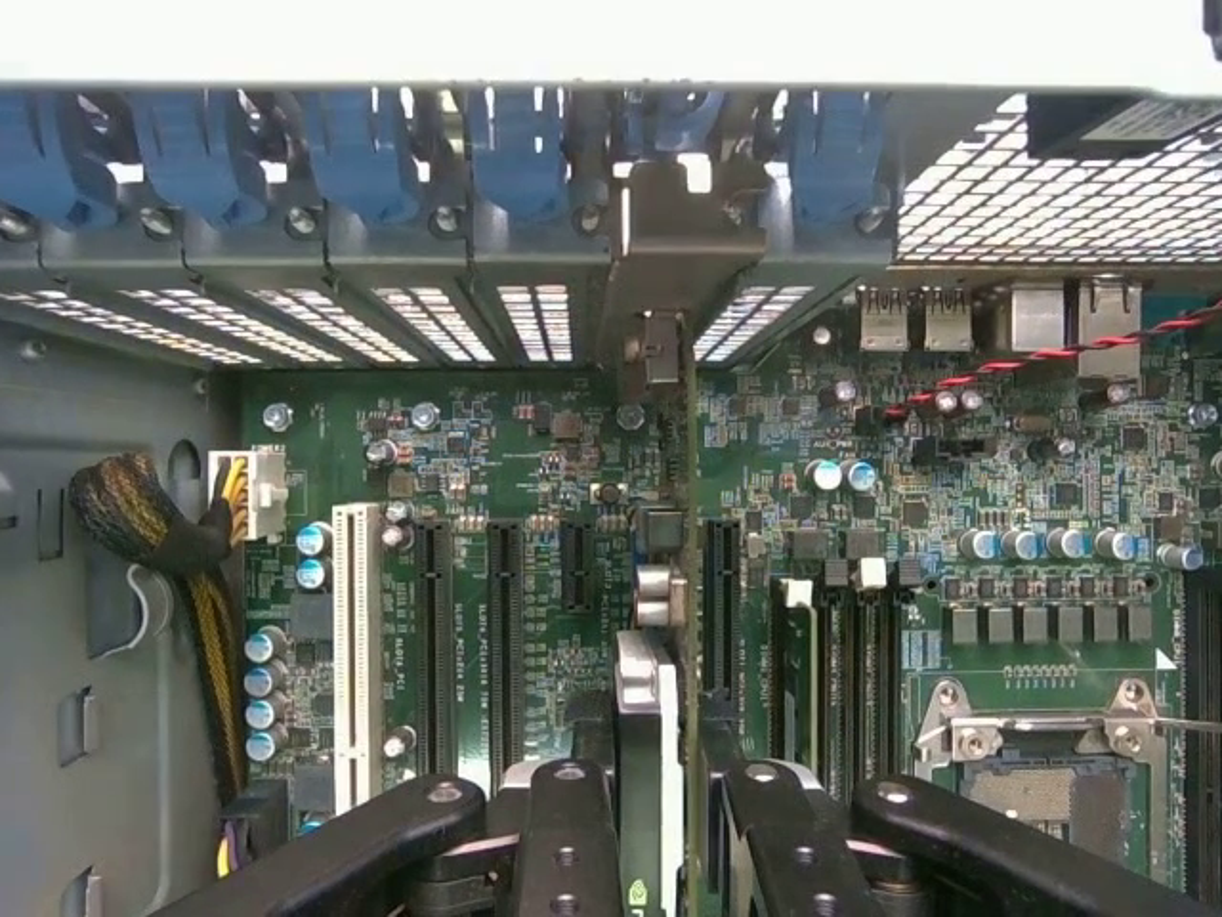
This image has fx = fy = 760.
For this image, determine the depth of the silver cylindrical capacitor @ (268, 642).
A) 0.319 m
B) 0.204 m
B
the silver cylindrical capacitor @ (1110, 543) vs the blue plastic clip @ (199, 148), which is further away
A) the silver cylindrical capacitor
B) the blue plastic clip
A
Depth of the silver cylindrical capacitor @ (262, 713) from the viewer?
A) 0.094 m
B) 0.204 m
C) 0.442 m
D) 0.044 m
B
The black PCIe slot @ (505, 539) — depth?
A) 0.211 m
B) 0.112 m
A
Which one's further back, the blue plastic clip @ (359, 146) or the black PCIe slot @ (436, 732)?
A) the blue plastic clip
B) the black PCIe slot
B
